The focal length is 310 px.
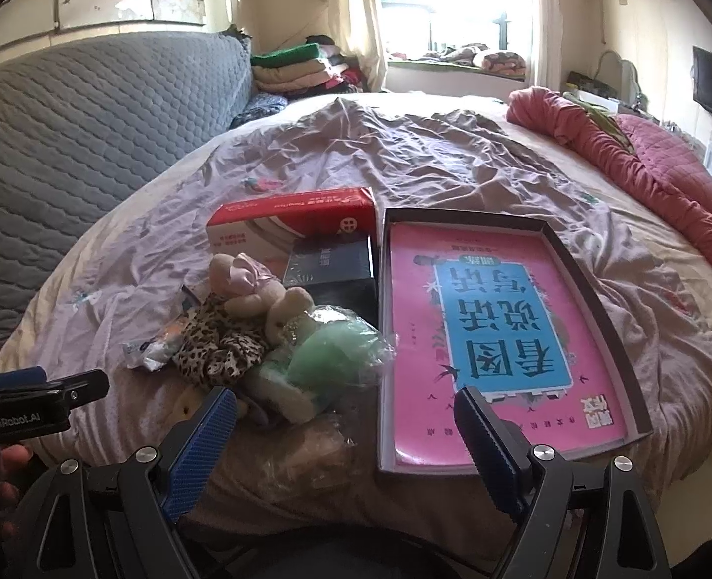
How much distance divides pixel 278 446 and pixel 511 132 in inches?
44.04

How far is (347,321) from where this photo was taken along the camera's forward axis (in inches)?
7.84

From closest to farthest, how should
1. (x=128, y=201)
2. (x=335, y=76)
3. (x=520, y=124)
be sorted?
(x=128, y=201)
(x=520, y=124)
(x=335, y=76)

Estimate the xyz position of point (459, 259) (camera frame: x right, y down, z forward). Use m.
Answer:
(0.119, -0.035, 0.337)

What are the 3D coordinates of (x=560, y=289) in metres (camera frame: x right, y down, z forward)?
(0.232, -0.003, 0.293)

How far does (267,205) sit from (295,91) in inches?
68.55

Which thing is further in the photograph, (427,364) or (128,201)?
(128,201)

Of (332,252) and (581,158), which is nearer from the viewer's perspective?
(332,252)

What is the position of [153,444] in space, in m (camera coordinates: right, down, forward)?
(-0.162, 0.122, 0.183)

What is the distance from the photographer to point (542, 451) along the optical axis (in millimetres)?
66

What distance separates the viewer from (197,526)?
165 millimetres

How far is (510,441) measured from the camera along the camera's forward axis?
7.3 centimetres

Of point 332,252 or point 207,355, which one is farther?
point 332,252

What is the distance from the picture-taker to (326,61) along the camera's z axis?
157.3cm

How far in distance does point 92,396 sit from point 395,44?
3.725 meters

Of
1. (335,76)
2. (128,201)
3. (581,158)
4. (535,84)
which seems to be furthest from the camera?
(535,84)

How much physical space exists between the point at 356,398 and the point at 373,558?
0.119m

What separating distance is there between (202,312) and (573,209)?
1.919 ft

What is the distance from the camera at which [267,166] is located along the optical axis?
0.605 metres

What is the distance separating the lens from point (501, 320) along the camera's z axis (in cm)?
26.6

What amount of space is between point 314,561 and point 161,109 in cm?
116.9

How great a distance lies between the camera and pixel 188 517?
165 mm

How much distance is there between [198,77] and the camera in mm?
938
